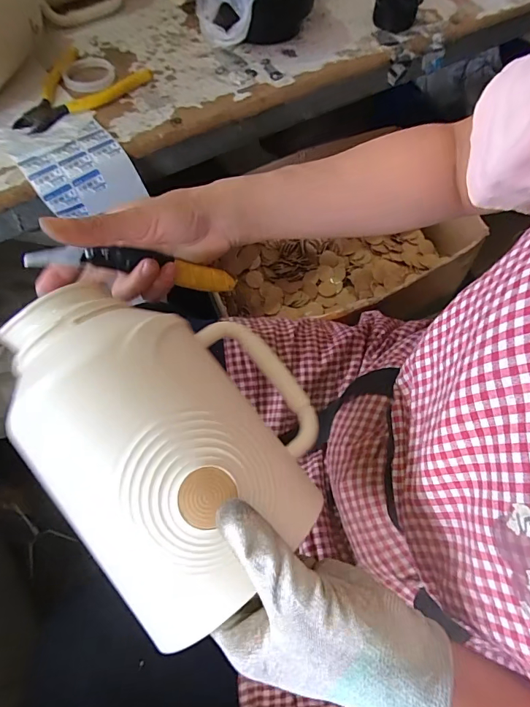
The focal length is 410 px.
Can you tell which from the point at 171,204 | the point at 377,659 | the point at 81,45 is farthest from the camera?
the point at 81,45

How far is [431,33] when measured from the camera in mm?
611

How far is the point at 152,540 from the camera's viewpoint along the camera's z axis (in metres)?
0.219

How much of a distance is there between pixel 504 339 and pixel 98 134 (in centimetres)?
48.4

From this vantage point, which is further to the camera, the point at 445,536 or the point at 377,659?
the point at 445,536

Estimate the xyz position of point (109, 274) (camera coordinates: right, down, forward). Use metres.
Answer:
(-0.134, -0.068, 0.358)

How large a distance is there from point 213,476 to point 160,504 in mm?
31

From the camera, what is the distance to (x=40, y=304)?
266 millimetres

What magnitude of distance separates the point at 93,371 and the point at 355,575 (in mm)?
192

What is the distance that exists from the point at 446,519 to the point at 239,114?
0.502 meters

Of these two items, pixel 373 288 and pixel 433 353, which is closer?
pixel 433 353

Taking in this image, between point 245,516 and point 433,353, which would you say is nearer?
point 245,516

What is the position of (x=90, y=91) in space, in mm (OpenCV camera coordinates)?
(-220, -330, 527)

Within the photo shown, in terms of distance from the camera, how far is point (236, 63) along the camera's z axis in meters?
0.563

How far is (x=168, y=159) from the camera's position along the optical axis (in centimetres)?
51.4

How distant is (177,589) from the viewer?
0.716ft

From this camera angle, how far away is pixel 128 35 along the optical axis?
602 millimetres

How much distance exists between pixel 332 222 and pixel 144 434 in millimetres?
241

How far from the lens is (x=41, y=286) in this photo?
13.97 inches

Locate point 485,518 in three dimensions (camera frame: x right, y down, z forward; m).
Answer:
(0.119, 0.089, 0.219)

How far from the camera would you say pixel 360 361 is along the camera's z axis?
0.464 meters

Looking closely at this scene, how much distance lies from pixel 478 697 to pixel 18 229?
57.0cm

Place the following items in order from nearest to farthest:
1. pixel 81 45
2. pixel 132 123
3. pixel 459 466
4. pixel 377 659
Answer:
pixel 377 659 < pixel 459 466 < pixel 132 123 < pixel 81 45
